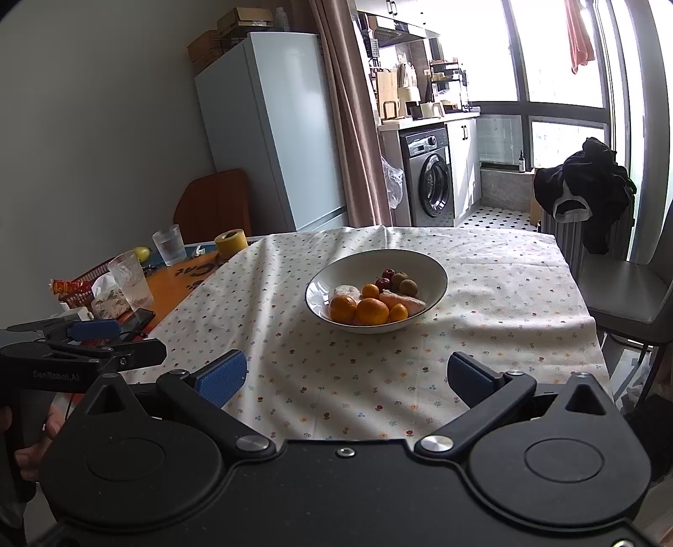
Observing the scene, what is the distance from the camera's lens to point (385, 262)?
51.9 cm

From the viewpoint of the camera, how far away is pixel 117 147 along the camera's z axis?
3.414ft

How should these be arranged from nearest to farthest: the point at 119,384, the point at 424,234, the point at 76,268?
the point at 119,384 → the point at 424,234 → the point at 76,268

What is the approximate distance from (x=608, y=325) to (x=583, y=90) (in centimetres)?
221.3

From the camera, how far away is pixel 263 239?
0.788m

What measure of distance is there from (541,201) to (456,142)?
4.246ft

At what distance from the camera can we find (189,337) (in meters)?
0.470

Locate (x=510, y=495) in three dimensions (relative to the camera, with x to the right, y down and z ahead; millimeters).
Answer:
(28, 37, 38)

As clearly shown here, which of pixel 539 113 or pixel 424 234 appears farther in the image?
pixel 539 113

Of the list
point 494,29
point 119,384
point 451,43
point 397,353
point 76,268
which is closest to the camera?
point 119,384

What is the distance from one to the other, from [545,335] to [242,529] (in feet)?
1.285

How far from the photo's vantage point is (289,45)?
1.016 m

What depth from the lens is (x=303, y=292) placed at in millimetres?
531

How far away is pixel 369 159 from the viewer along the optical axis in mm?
1423

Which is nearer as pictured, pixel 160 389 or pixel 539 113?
pixel 160 389

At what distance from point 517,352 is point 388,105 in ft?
5.801

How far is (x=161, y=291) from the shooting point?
654mm

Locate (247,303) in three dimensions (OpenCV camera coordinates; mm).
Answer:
(-170, 46, 530)

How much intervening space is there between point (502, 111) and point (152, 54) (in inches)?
105.76

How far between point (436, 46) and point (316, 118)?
83.75 inches

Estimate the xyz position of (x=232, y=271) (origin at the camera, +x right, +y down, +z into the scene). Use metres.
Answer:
(-0.244, -0.014, 0.651)

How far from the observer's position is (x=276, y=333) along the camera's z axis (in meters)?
0.447

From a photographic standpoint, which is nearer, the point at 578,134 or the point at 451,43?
the point at 578,134
